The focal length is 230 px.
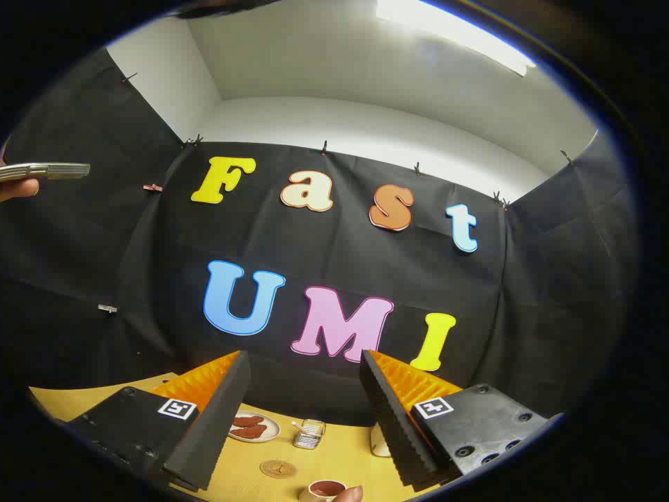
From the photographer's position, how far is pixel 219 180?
38.59 inches

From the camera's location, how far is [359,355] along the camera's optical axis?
2.488 feet

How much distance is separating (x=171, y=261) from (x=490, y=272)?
4.941 ft

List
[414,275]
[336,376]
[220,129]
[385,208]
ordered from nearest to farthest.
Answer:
[336,376] < [414,275] < [385,208] < [220,129]

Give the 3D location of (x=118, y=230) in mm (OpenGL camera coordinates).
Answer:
(-970, 124, -684)

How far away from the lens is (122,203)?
692 mm

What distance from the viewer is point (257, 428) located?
494 millimetres

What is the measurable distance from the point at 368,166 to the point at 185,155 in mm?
1065

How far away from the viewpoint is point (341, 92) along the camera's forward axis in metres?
1.556

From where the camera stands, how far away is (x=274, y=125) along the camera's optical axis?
1406 millimetres

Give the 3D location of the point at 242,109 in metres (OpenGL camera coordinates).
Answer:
(-0.741, 1.418, -1.496)

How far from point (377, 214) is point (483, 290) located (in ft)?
2.191

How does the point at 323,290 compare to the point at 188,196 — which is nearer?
the point at 323,290

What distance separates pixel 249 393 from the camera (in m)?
0.673

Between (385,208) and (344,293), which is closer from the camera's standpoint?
(344,293)

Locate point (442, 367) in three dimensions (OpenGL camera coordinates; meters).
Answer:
(0.476, -0.557, -0.777)

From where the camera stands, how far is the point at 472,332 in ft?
2.757

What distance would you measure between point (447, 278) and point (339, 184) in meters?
0.693

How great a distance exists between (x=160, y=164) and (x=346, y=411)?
5.376 ft

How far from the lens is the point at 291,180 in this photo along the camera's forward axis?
1.022m

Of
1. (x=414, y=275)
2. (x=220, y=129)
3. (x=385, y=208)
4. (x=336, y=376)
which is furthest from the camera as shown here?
(x=220, y=129)

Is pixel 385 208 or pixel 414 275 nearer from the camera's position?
pixel 414 275

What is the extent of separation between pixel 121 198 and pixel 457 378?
181.4 centimetres
